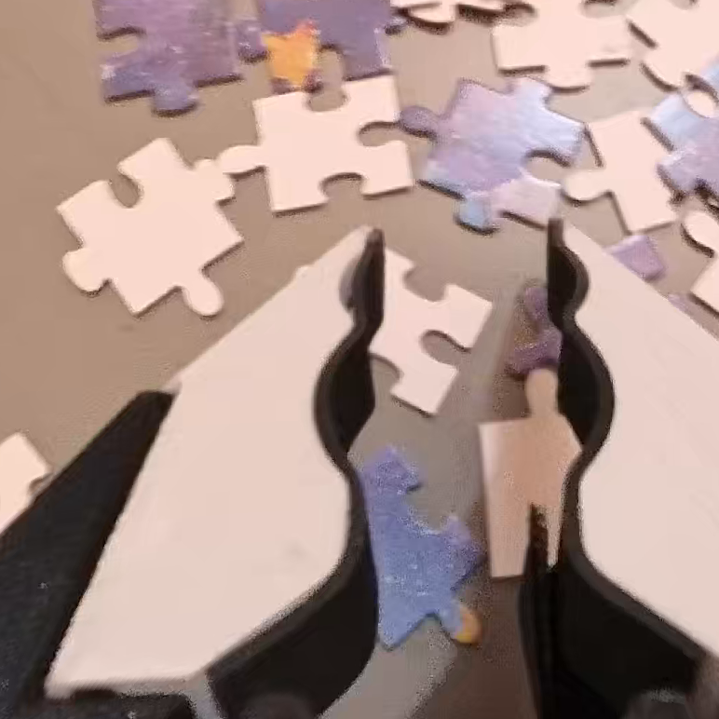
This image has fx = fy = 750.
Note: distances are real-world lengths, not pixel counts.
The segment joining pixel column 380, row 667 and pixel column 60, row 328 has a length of 10 centimetres.
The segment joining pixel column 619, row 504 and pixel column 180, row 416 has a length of 5 centimetres.
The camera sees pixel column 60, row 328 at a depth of 17 centimetres.
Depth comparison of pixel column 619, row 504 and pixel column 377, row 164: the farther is pixel column 377, row 164.
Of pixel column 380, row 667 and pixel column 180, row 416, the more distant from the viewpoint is pixel column 380, row 667.
